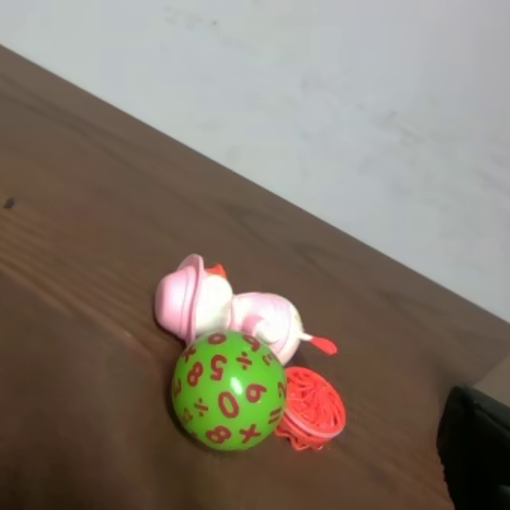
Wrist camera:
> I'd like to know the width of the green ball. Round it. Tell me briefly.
roughly 0.06 metres
